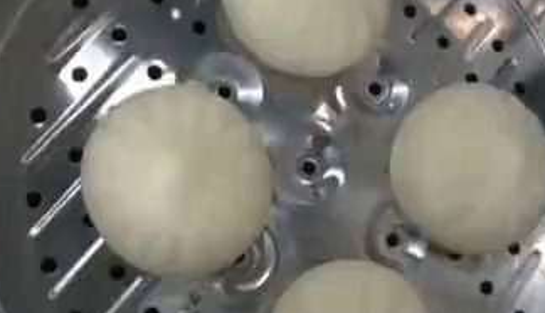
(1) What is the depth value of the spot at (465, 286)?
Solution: ~24.8 centimeters
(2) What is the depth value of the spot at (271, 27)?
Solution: ~23.2 centimeters
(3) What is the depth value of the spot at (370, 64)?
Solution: ~26.8 centimeters
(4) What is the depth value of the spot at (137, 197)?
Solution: ~19.5 centimeters
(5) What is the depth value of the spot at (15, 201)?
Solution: ~23.4 centimeters
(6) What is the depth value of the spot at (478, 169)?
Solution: ~21.3 centimeters
